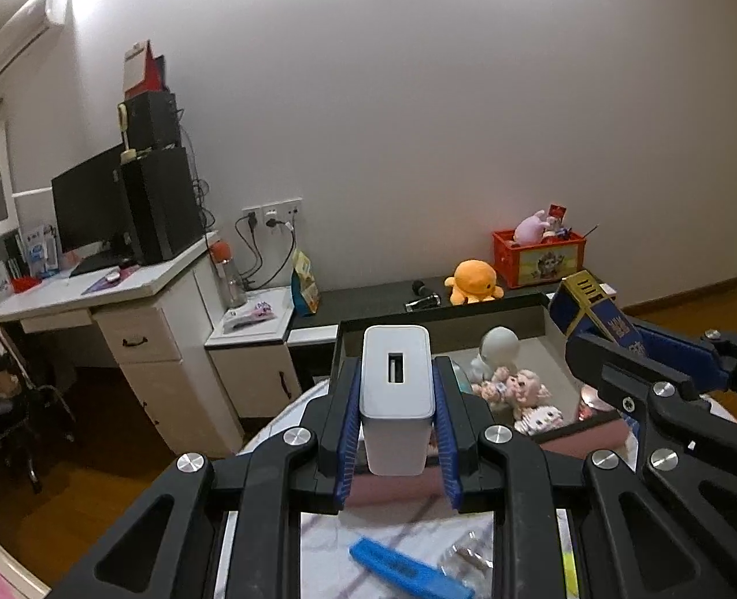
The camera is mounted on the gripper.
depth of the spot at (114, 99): 43 inches
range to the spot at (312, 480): 3 inches
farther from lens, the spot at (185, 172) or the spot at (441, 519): the spot at (185, 172)
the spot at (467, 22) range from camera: 39 inches
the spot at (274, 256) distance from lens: 54 inches
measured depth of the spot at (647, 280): 57 inches
